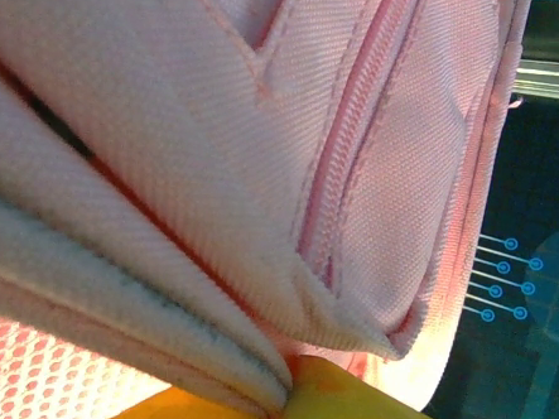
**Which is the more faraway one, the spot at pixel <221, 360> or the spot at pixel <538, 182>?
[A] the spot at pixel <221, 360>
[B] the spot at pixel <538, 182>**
B

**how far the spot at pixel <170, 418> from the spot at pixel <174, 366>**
0.8 centimetres

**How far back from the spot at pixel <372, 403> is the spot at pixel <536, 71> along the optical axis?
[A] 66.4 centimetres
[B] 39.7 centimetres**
A

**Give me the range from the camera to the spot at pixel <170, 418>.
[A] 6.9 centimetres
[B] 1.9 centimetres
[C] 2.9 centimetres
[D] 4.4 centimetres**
A

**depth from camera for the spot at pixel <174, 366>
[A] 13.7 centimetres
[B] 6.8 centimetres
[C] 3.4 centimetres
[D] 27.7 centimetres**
B

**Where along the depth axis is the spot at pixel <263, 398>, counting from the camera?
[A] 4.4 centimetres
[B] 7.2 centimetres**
B

